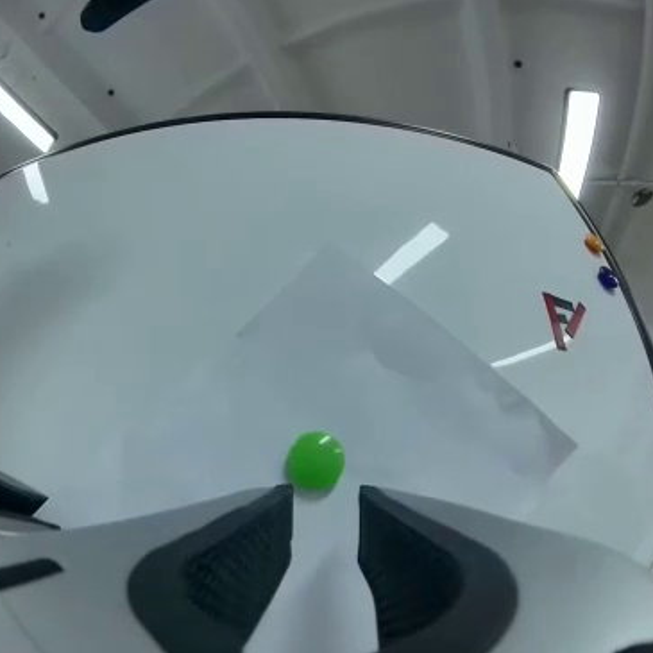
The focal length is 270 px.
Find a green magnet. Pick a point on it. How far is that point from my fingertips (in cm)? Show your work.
Where the fingertips would meet: pixel (303, 480), depth ≈ 10.7 cm
Green magnet: pixel (317, 462), depth ≈ 13.7 cm
Ahead = object depth - fingertip depth = 13.7 - 10.7 = 3.0 cm
Right of the fingertips ≈ 0.5 cm
Down from the fingertips ≈ 0.5 cm
Total distance = √(ahead² + right² + down²) = √(3.0² + 0.5² + 0.5²) = 3.1 cm
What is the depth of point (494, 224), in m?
0.240
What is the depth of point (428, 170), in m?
0.275
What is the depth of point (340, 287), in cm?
19.1
